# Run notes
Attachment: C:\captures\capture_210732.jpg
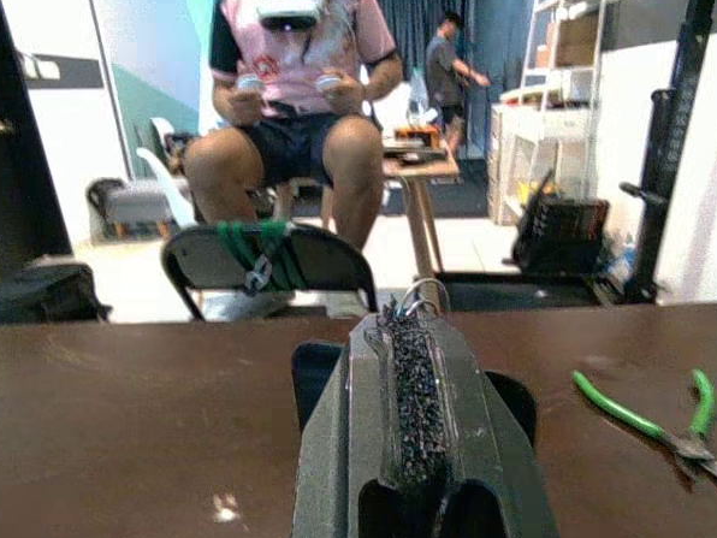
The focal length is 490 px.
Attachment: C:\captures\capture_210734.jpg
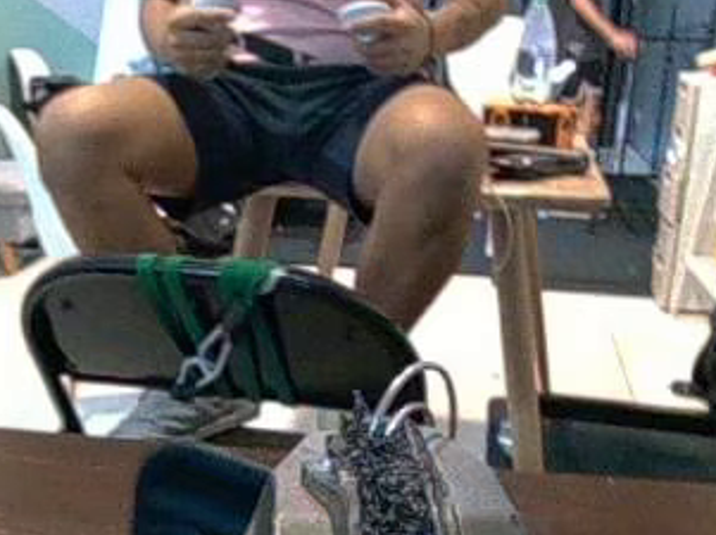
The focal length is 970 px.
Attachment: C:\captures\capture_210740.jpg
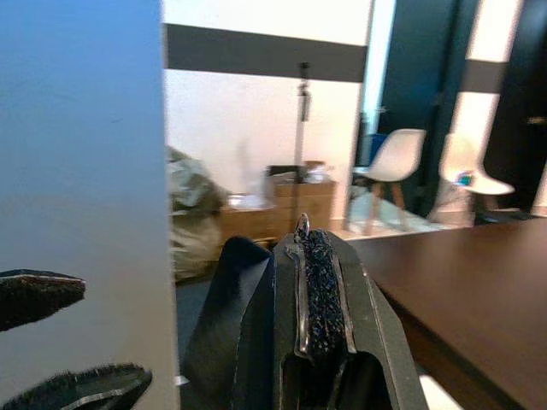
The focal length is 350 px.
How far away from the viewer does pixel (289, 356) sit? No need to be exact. 6 cm
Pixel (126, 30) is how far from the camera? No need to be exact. 27 cm
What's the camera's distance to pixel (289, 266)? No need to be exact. 8 cm
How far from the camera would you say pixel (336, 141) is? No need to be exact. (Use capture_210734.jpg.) 115 cm
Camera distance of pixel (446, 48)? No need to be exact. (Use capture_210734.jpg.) 117 cm
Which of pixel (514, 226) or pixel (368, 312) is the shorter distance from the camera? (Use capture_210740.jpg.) pixel (368, 312)
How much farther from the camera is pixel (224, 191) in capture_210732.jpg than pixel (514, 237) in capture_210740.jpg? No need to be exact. 23 cm
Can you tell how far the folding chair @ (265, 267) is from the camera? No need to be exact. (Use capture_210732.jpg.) 85 cm
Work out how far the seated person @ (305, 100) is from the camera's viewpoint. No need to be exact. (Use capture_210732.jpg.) 113 cm
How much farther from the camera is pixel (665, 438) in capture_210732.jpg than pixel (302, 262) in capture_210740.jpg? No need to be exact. 23 cm
